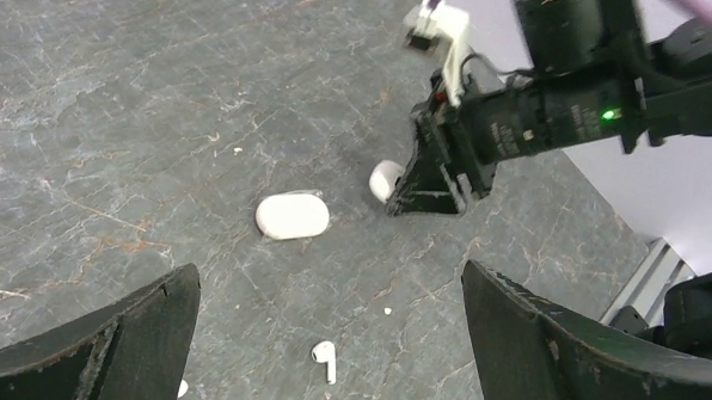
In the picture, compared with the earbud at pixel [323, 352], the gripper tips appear higher.
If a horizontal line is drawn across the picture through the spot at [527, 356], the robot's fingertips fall above it.
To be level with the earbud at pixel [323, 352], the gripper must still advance 6.9 centimetres.
